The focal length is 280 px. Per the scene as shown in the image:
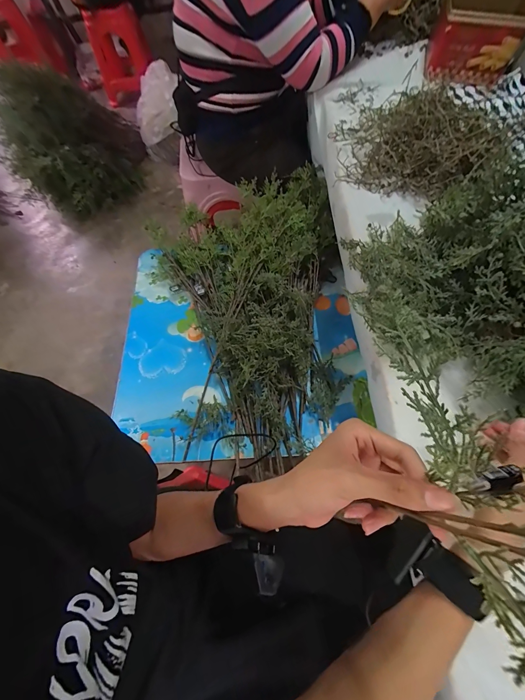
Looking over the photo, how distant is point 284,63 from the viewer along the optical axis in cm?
71.8

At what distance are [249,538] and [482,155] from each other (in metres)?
0.701

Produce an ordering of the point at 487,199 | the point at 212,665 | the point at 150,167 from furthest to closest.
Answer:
the point at 150,167 > the point at 487,199 > the point at 212,665

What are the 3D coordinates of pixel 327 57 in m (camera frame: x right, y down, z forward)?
(0.156, -0.702, 0.678)

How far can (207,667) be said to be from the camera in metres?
0.353

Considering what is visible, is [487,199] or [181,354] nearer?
[487,199]

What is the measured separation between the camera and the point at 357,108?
71.2 centimetres

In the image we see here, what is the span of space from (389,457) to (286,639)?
1.214 feet

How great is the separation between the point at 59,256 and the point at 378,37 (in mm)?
1622

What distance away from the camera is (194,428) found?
598mm

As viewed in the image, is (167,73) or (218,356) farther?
(167,73)

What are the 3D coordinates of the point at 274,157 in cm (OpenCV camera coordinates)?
(3.7, -59.3, 87.1)

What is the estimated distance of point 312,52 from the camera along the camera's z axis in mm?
663

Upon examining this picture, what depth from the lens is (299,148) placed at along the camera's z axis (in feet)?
2.916

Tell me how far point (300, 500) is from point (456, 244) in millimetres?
441

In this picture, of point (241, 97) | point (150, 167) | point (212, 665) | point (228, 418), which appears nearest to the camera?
point (212, 665)

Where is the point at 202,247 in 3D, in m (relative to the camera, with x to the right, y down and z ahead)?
(-0.160, -0.275, 0.756)

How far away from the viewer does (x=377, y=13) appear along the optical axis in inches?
26.70

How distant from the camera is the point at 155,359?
68.4 cm

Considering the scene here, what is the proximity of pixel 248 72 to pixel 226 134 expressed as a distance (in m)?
0.148

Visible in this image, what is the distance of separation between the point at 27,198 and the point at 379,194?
196.8 centimetres

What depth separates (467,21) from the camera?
2.061 feet

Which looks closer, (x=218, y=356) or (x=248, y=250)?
(x=218, y=356)
